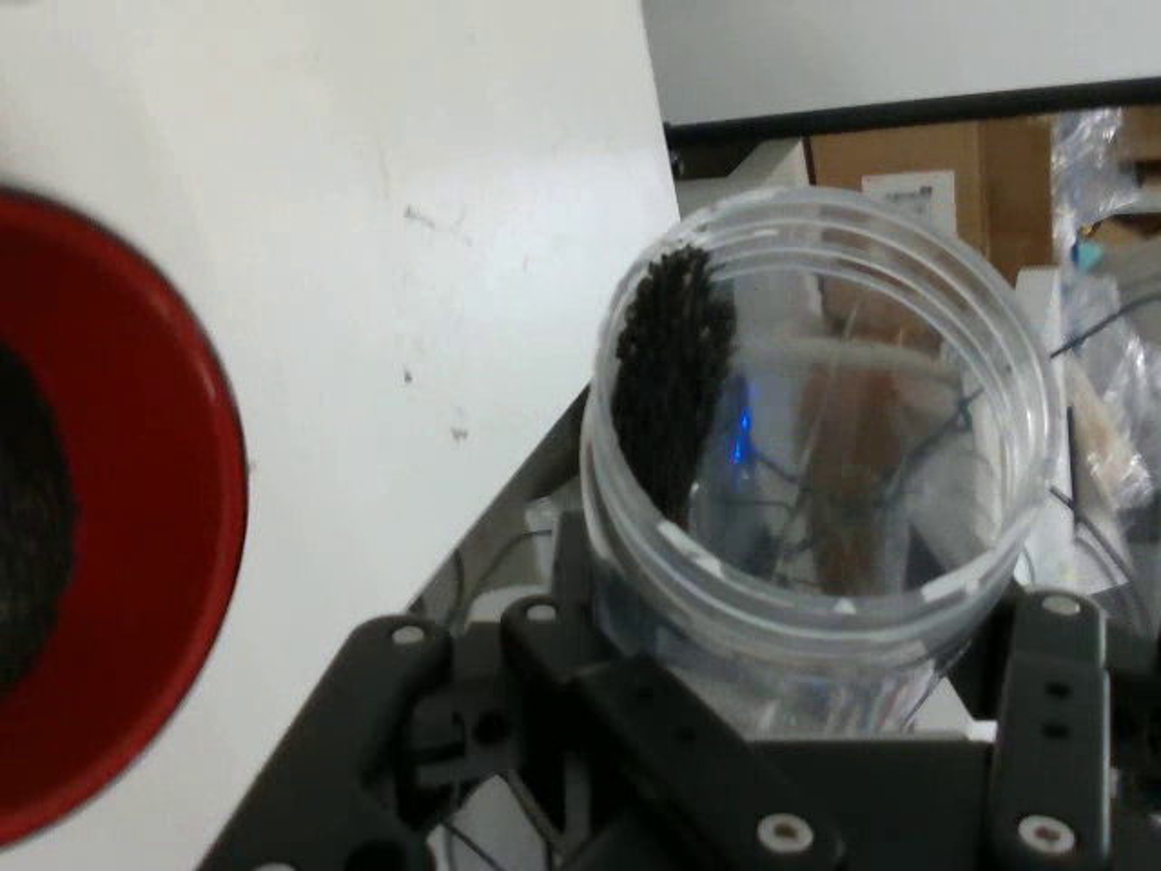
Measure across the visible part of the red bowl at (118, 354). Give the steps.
True size: about 13.8 cm
Opposite edges: (123, 244), (123, 768)
Size in pixels = 768 - 244 = 524 px
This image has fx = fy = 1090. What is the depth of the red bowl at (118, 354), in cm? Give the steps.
Depth = focal length * true size / size in pixels = 1090 * 13.8 / 524 = 28.7 cm
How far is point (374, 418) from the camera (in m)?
0.471
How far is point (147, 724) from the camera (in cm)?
30.0
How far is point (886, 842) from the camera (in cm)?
10.2
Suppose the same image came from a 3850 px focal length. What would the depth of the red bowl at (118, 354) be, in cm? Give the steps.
Depth = focal length * true size / size in pixels = 3850 * 13.8 / 524 = 101.4 cm
